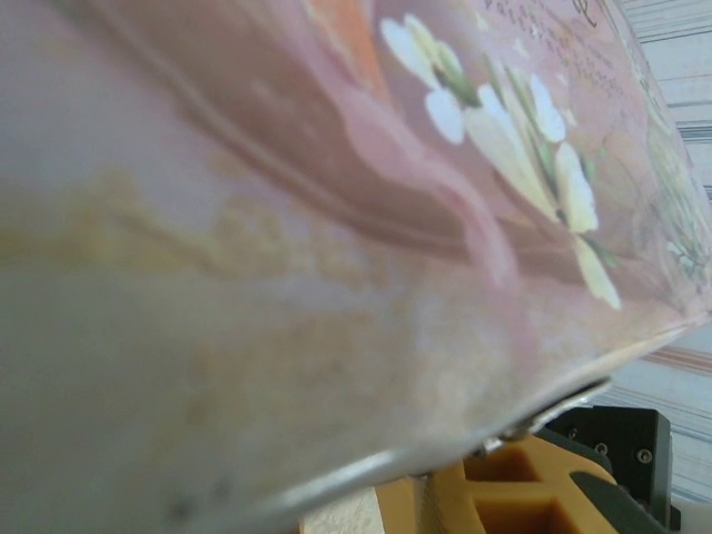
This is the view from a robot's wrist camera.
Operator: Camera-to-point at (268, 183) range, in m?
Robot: 0.084
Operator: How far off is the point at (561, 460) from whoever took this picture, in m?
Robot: 0.088
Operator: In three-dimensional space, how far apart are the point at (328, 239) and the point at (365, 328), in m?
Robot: 0.019
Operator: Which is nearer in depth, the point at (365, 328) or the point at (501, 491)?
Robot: point at (501, 491)
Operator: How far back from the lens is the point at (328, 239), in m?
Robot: 0.087
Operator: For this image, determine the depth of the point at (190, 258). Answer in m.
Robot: 0.073
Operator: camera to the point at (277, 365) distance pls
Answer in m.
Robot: 0.075
